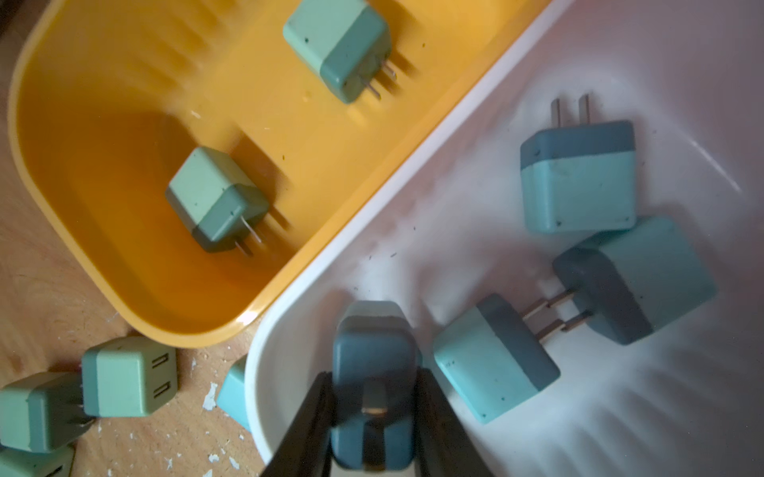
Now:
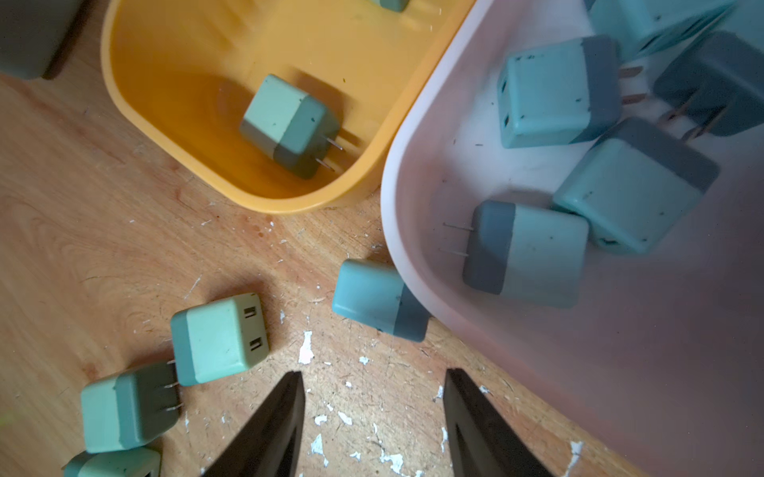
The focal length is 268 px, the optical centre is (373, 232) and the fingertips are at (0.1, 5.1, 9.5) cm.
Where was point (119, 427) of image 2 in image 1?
[29, 434]
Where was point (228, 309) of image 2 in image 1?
[135, 361]
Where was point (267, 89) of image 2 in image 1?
[194, 164]
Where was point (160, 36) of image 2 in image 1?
[87, 86]
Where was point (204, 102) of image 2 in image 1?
[139, 142]
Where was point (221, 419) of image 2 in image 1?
[129, 434]
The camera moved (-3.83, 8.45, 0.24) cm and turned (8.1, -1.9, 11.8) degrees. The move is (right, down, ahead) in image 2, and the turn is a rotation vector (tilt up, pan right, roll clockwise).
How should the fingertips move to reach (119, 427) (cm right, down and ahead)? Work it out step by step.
Match in image 1: (29, 434)
Lens distortion: small
Corrected for the turn = (29, 434) rotated by (-8.1, 1.9, -11.8) degrees = (60, 567)
Parallax in y = 567 − 427 = 140 px
Pixels from centre = 567 − 232 = 335 px
Depth = (focal length × move down − pixels from centre × move ahead) ÷ parallax = (268 × 8.45 − 335 × 0.24) ÷ 140 = (2264.6 − 80.4) ÷ 140 = 2184.2 ÷ 140 = 15.6 cm
Right of the camera ≈ -14.9 cm
Down from the camera ≈ 10.6 cm
From the fingertips = (right, down, depth) − fingertips = (-14.9, 10.6, 15.6) − (0.1, 5.1, 9.5) = (-15.0, 5.5, 6.1) cm
Between the fingers? no
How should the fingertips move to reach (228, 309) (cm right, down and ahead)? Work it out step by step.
Match in image 1: (135, 361)
Lens distortion: small
Corrected for the turn = (135, 361) rotated by (-8.1, 1.9, -11.8) degrees = (166, 457)
Parallax in y = 457 − 309 = 148 px
Pixels from centre = 457 − 232 = 225 px
Depth = (focal length × move down − pixels from centre × move ahead) ÷ parallax = (268 × 8.45 − 225 × 0.24) ÷ 148 = (2264.6 − 54) ÷ 148 = 2210.6 ÷ 148 = 14.9 cm
Right of the camera ≈ -8.1 cm
Down from the camera ≈ 4.0 cm
From the fingertips = (right, down, depth) − fingertips = (-8.1, 4.0, 14.9) − (0.1, 5.1, 9.5) = (-8.2, -1.1, 5.4) cm
Between the fingers? no
